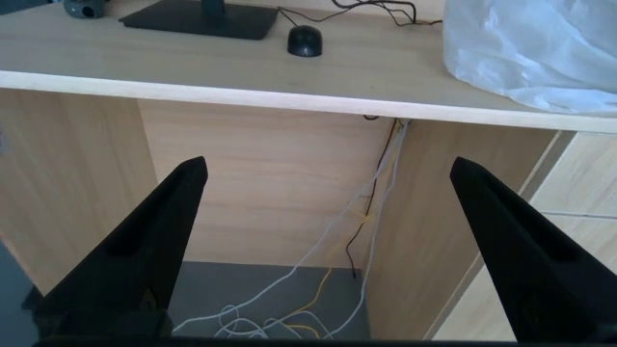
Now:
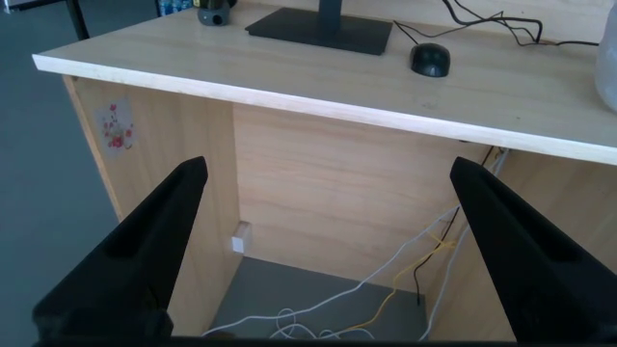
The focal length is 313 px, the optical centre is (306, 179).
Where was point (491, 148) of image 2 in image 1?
[394, 122]
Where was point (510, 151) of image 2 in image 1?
[409, 124]
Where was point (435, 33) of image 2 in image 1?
[321, 17]
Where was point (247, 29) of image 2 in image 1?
[121, 20]
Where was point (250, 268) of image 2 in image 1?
[186, 271]
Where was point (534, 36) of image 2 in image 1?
[411, 16]
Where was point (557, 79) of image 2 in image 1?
[420, 53]
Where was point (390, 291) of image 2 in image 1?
[326, 270]
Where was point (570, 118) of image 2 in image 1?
[419, 84]
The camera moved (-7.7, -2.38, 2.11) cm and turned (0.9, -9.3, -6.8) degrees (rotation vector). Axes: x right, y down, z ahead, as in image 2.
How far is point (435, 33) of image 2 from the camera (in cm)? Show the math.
Same point in image 1: (321, 17)
Lens distortion: small
Corrected for the turn = (321, 17) rotated by (-0.9, 9.3, 6.8) degrees = (392, 25)
Disparity in x = 392 - 435 = -43 px
Pixels from centre = 392 - 306 = 86 px
Depth = (focal length * move right - pixels from centre * move ahead) / disparity = (313 * (-7.7) - 86 * 2.11) / (-43) = (-2410.1 - 181.46) / (-43) = -2591.56 / (-43) = 60.3 cm
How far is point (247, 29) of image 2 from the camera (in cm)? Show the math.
Same point in image 1: (121, 20)
Lens distortion: small
Corrected for the turn = (121, 20) rotated by (-0.9, 9.3, 6.8) degrees = (203, 21)
Disparity in x = 203 - 247 = -44 px
Pixels from centre = 203 - 306 = -103 px
Depth = (focal length * move right - pixels from centre * move ahead) / disparity = (313 * (-7.7) - (-103) * 2.11) / (-44) = (-2410.1 - (-217.33)) / (-44) = -2192.77 / (-44) = 49.8 cm
